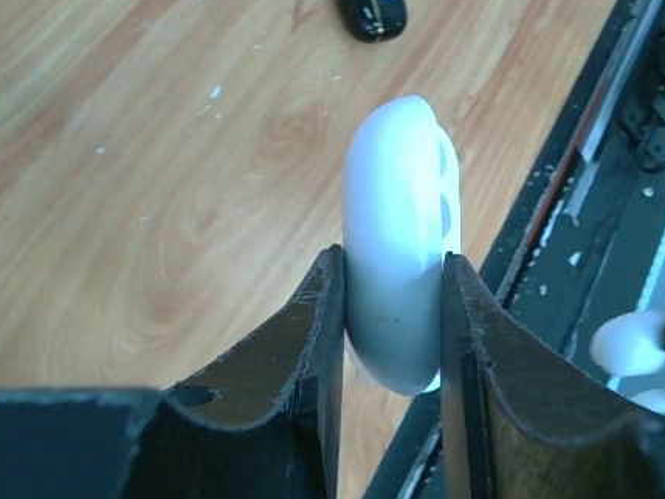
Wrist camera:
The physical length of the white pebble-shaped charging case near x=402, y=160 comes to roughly 6.4 centimeters.
